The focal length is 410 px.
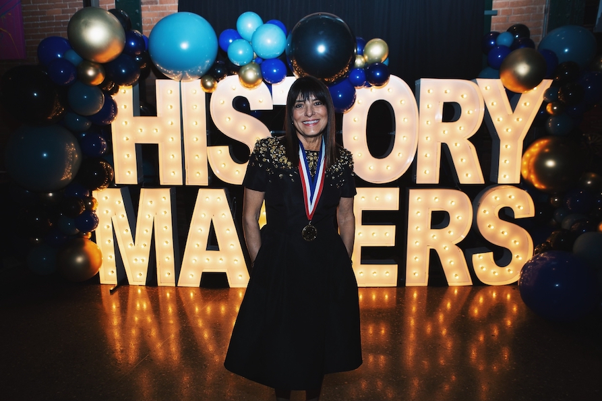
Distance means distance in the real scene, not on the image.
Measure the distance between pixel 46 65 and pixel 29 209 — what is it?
1.25m

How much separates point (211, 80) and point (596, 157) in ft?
13.1

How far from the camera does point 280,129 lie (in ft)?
16.7

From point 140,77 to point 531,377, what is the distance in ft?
12.7

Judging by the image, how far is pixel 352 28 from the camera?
4359 millimetres

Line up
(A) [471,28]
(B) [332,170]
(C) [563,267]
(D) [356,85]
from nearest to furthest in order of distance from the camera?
1. (B) [332,170]
2. (C) [563,267]
3. (D) [356,85]
4. (A) [471,28]

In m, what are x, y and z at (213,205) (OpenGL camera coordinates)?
(-0.80, -0.04, -3.71)

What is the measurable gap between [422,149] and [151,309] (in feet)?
8.96

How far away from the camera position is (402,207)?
202 inches

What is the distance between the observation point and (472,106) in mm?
3666

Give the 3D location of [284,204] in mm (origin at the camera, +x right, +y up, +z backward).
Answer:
(-70, -18, -1759)

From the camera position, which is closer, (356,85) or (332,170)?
(332,170)

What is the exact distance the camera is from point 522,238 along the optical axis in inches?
147

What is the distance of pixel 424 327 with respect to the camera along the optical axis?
3.03 meters

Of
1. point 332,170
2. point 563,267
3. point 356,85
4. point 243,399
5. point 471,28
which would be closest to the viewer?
point 332,170

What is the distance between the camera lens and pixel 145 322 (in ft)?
10.2

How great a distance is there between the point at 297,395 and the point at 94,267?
241 centimetres

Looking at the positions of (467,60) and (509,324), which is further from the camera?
(467,60)

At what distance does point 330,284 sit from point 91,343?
1955 millimetres

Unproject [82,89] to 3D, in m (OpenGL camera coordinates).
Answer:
(-1.79, 0.90, -3.32)

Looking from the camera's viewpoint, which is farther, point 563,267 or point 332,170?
point 563,267

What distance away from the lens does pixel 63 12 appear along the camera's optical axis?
5145 mm

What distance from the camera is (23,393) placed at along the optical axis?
7.36 feet
